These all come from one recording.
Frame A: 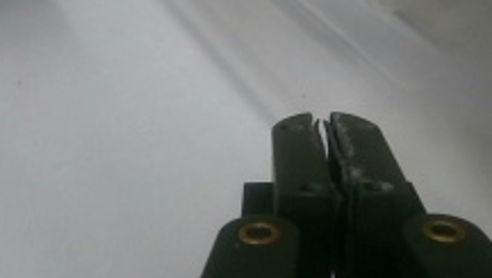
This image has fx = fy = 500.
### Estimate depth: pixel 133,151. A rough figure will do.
Approximately 181 millimeters

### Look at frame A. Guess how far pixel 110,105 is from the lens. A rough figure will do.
Approximately 194 millimeters

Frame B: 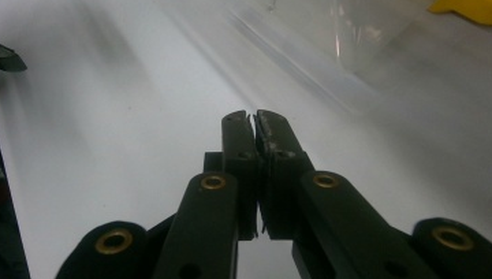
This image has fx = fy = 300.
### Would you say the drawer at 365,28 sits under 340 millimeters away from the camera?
Yes

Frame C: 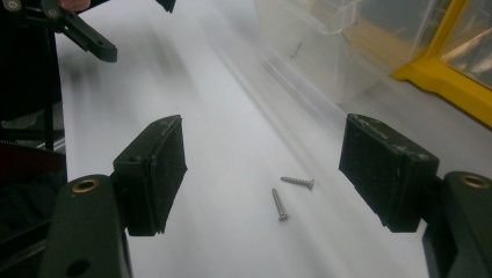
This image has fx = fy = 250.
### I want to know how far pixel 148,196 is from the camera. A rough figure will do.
Approximately 72 millimeters

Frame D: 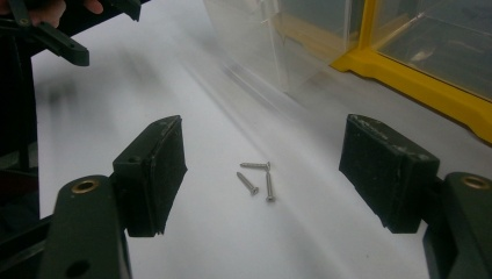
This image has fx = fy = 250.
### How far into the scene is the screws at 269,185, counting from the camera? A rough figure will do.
Approximately 185 millimeters

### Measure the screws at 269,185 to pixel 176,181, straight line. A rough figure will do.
Approximately 105 millimeters

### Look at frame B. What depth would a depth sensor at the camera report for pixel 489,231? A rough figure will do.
Approximately 130 millimeters

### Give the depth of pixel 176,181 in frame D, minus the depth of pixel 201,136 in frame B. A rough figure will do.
-99 millimeters

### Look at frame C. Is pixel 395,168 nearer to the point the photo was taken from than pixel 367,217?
Yes

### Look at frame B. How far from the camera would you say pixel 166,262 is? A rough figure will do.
Approximately 51 millimeters

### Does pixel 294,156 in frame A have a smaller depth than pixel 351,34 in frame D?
Yes

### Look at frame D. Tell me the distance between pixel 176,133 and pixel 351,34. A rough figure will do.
Approximately 182 millimeters

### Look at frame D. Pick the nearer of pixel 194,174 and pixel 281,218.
Pixel 281,218

